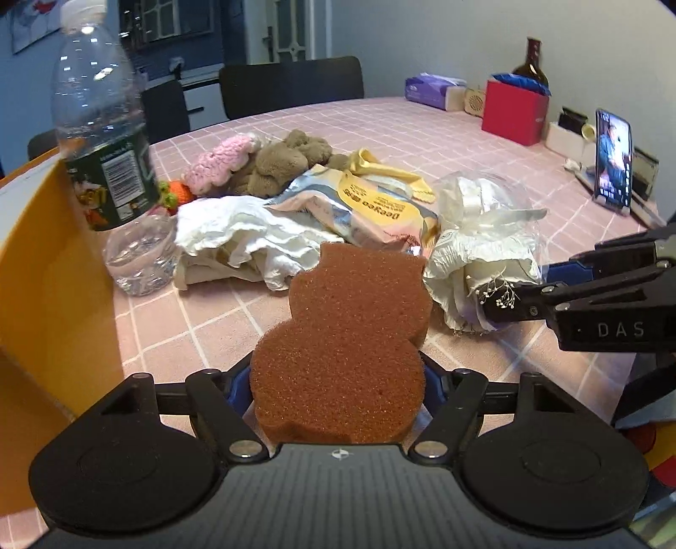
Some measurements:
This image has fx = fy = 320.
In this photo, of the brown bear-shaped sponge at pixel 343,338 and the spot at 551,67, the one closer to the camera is the brown bear-shaped sponge at pixel 343,338.
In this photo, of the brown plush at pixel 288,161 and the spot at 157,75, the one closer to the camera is the brown plush at pixel 288,161.
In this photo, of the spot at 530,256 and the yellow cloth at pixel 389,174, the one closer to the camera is the spot at 530,256.
